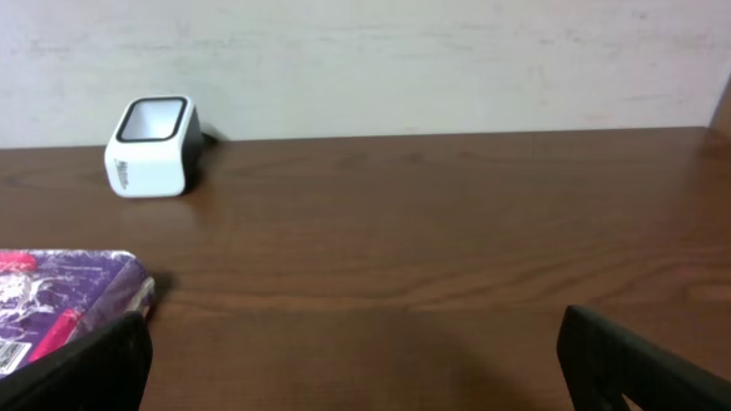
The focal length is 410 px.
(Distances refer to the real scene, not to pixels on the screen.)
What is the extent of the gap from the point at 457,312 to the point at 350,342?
0.087 metres

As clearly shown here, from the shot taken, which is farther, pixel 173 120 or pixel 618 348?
pixel 173 120

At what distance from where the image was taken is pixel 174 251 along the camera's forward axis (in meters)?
0.387

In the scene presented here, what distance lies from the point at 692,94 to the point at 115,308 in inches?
30.19

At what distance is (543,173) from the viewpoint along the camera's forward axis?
509 mm

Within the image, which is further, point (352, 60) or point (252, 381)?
point (352, 60)

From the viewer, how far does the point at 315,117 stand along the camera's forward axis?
59.9 cm

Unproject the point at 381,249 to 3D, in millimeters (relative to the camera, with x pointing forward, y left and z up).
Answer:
(385, -15, -42)

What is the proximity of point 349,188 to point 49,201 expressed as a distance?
0.364m

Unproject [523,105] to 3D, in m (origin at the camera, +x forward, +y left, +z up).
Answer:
(0.604, -0.231, 0.147)

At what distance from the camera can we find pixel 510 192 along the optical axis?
1.549ft

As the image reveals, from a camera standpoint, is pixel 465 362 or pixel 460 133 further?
pixel 460 133

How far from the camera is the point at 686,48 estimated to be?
0.572 m

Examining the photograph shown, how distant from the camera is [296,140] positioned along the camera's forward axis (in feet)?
1.995

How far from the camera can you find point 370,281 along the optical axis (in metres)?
0.350

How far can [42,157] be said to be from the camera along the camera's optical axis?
0.579 m

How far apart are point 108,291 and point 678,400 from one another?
30.2 centimetres

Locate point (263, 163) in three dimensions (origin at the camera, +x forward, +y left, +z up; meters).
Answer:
(0.548, 0.138, 0.057)

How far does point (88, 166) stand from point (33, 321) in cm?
39.0

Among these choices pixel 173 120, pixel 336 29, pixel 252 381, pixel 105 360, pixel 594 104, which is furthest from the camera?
pixel 594 104

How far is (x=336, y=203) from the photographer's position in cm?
45.7

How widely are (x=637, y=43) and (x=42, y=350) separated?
0.721 m

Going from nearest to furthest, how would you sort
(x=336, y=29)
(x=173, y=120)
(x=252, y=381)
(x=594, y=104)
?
(x=252, y=381) < (x=173, y=120) < (x=336, y=29) < (x=594, y=104)
